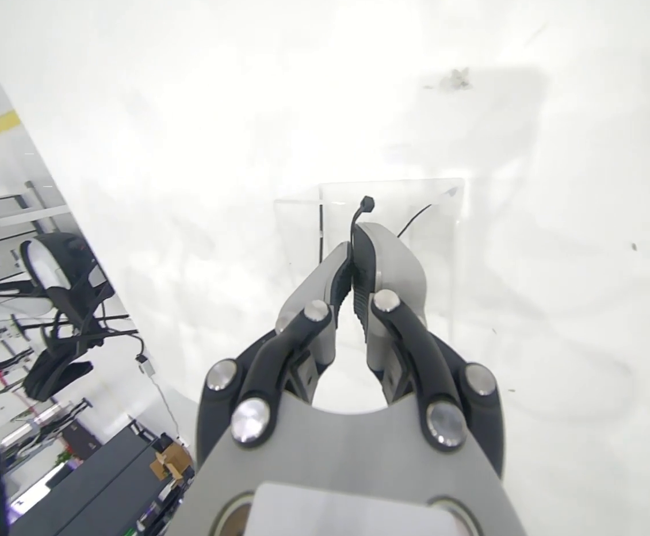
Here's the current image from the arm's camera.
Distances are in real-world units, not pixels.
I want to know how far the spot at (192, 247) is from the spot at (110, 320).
120 inches.

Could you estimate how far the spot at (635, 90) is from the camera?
3 inches.

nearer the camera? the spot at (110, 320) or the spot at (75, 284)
The spot at (75, 284).

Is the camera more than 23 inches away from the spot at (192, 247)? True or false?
False.

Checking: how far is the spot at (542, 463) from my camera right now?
7 inches.

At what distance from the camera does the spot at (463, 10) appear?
4 inches.

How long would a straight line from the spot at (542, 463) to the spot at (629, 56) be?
9 inches.

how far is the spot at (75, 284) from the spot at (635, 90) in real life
119 inches.

